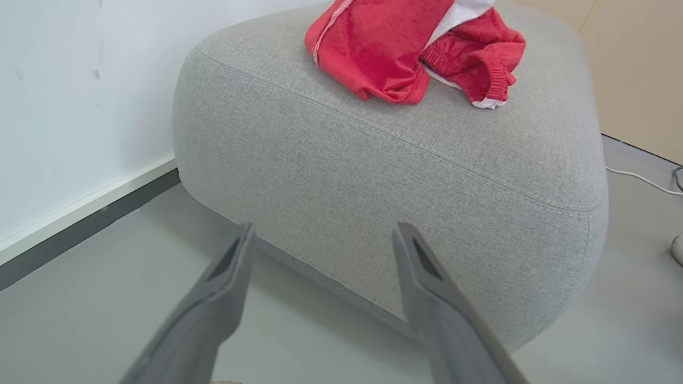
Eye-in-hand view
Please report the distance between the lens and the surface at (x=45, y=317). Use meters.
0.435 meters.
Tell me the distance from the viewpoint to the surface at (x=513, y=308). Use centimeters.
37.0 centimeters.
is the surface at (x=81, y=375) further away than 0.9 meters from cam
No.
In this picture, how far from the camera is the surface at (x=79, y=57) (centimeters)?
44.6 centimeters.
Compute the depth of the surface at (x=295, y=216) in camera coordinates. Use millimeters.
439 millimeters.
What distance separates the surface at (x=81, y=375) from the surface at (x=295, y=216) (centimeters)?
34.4 centimeters.
